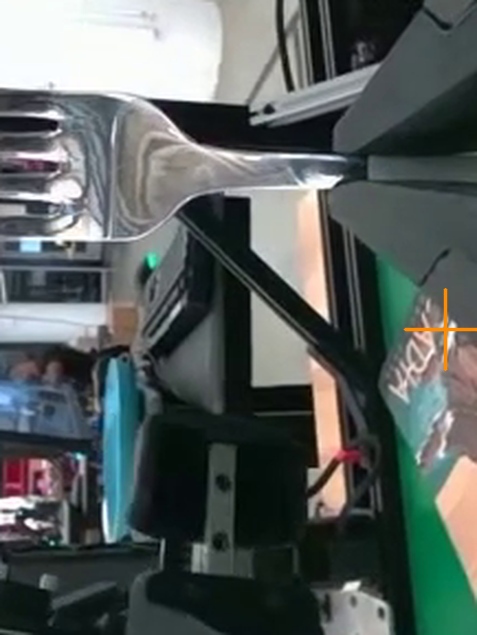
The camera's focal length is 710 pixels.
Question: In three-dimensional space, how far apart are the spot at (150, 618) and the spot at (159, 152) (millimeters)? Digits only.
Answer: 154

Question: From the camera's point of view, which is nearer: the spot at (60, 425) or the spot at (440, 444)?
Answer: spot at (440, 444)

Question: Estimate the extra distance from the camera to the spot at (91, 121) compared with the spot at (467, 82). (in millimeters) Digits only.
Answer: 46

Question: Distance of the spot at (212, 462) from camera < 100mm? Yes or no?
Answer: No.

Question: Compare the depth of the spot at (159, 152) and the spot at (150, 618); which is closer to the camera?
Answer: spot at (159, 152)

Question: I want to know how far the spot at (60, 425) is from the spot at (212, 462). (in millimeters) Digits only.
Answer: 708

